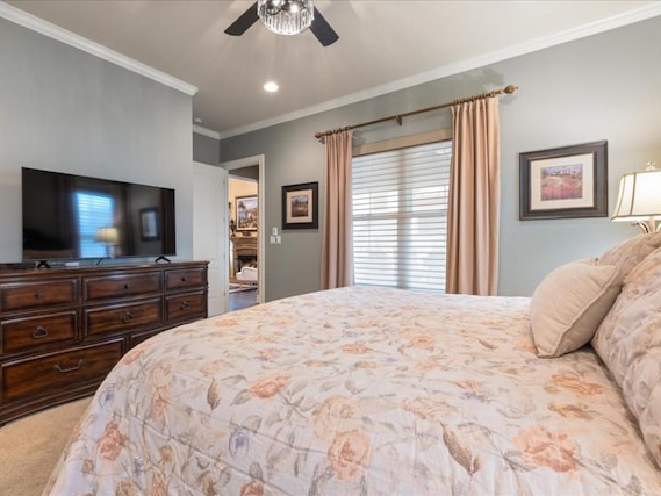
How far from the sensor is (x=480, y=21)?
2.51 meters

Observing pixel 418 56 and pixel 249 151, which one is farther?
pixel 249 151

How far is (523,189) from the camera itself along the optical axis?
9.33 feet

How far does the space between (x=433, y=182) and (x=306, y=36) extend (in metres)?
1.72

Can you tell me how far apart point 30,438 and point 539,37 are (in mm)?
4390

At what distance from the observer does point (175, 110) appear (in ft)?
11.2

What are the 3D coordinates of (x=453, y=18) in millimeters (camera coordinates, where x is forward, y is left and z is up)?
(2458, -879, 1652)

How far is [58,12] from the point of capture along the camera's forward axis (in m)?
2.33

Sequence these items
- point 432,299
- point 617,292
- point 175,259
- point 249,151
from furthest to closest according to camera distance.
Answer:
point 249,151, point 175,259, point 432,299, point 617,292

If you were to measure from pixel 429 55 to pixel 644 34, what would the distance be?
4.75 feet

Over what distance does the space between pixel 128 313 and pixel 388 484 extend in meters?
2.60

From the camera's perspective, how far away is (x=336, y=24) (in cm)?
251

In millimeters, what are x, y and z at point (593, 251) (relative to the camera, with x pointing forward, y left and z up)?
(2599, -1963, -25)

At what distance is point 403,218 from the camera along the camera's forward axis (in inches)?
139

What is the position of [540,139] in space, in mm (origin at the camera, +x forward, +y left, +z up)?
(2784, -1691, 872)

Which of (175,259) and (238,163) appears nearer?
(175,259)

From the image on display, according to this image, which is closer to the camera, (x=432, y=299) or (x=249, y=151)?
(x=432, y=299)

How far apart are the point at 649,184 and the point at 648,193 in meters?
0.05

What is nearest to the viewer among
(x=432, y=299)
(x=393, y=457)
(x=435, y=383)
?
(x=393, y=457)

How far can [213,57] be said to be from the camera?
2920 mm

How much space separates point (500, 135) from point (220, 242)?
3598 millimetres

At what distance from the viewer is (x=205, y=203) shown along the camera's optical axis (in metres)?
4.48

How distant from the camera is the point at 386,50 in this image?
2.86 metres
